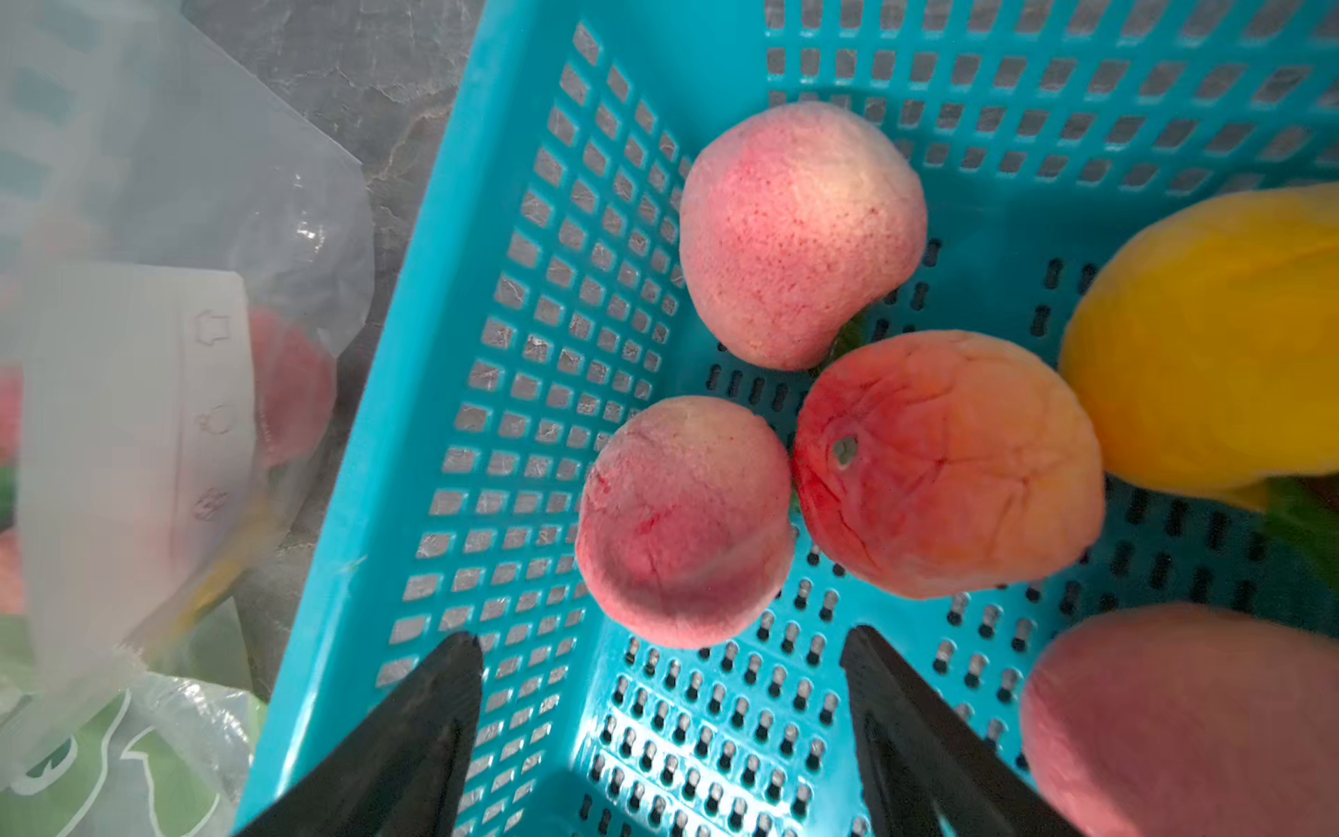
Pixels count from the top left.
Question: Would a 1 inch slot accommodate the peach widthwise?
Answer: no

Question: What's the distance from my viewpoint to the peach, in inches? A rough figure will do. Digits only.
Answer: 5

